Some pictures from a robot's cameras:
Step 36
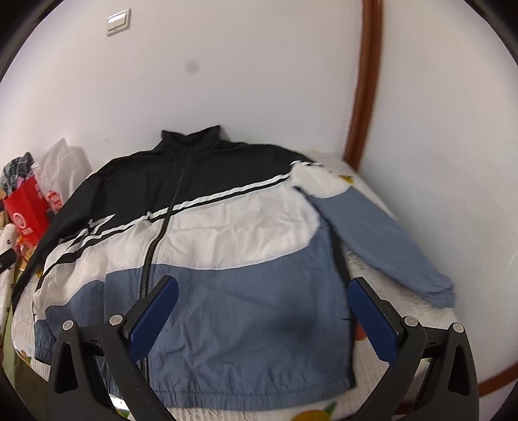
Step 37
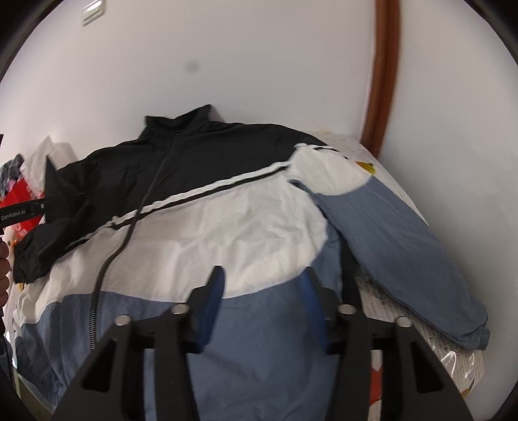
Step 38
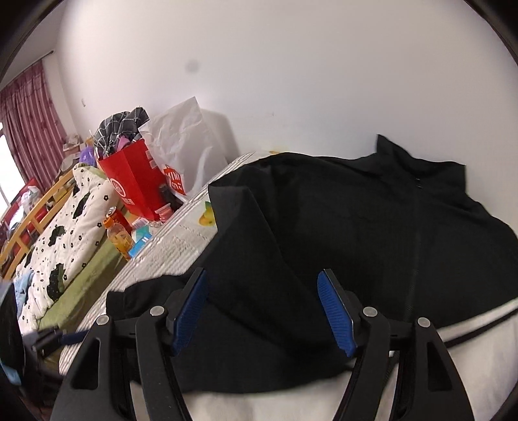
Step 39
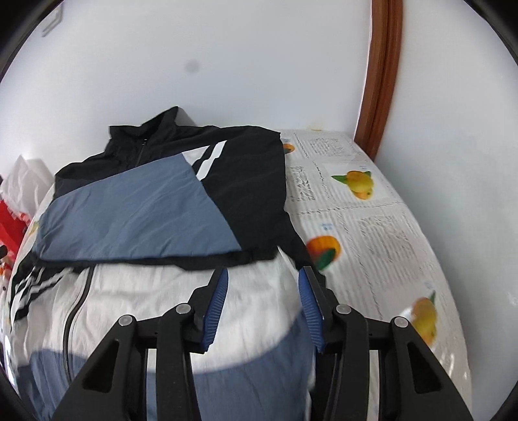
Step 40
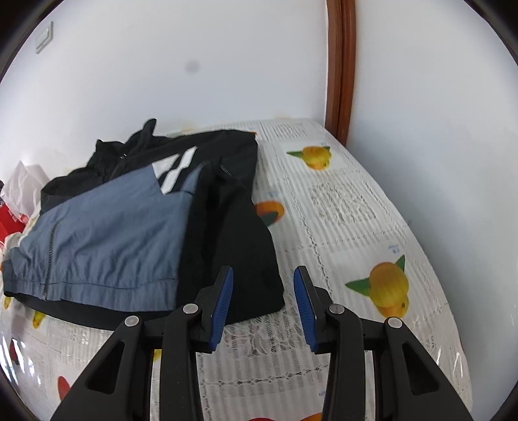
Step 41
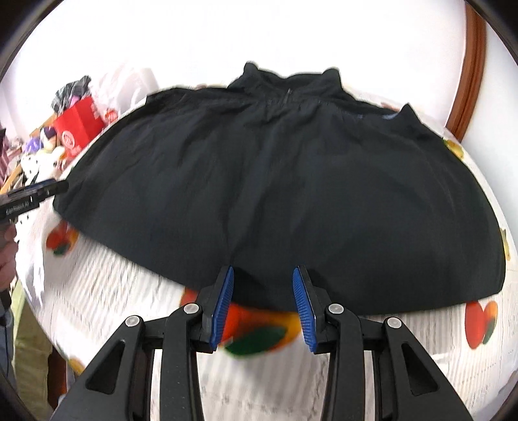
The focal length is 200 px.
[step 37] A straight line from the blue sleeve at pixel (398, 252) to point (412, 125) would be 346 mm long.
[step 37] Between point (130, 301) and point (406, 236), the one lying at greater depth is point (406, 236).
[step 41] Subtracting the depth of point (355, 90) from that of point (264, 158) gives -207 mm.
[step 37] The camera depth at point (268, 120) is 483 mm.
